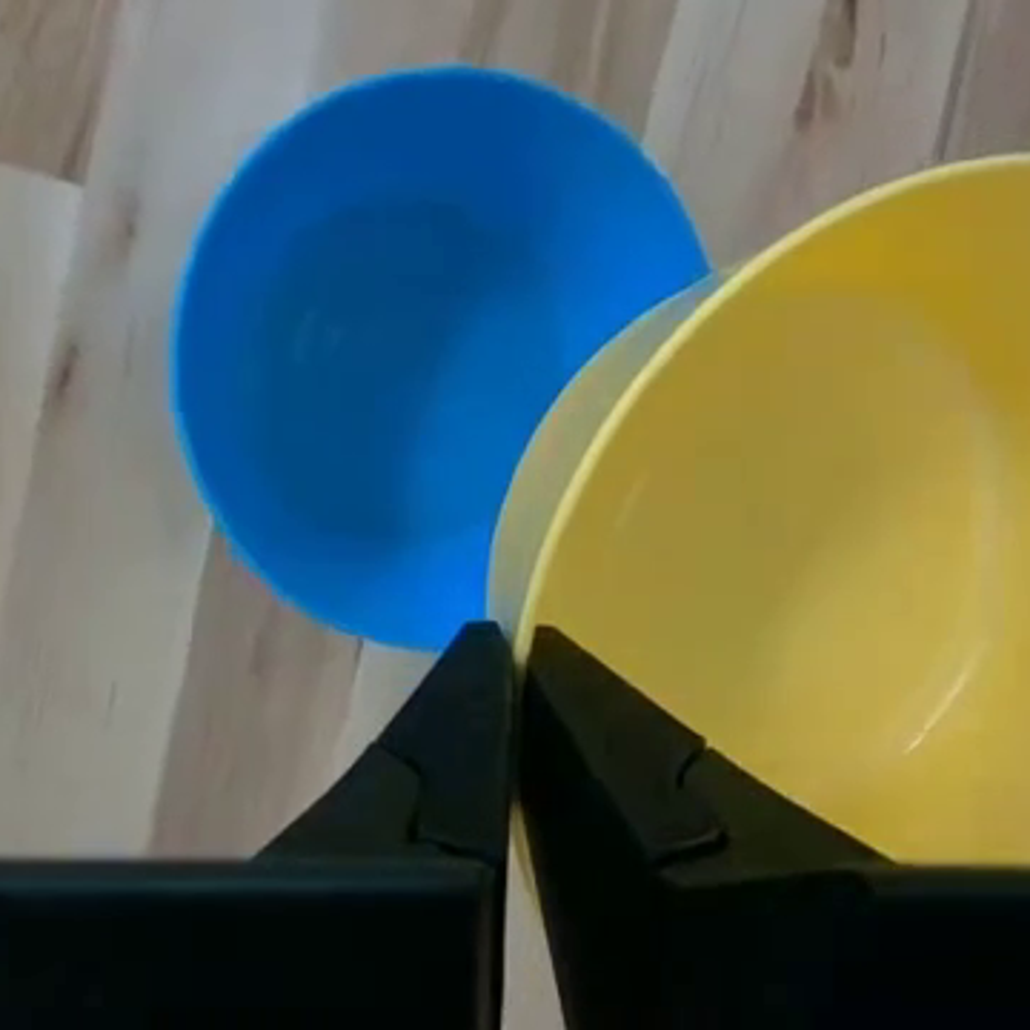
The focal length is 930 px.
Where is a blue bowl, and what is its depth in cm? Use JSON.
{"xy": [450, 230], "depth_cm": 22.9}
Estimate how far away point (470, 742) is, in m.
0.075
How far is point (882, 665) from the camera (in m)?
0.156
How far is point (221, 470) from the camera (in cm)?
19.1
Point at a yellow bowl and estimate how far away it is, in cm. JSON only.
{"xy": [919, 510], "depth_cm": 15.1}
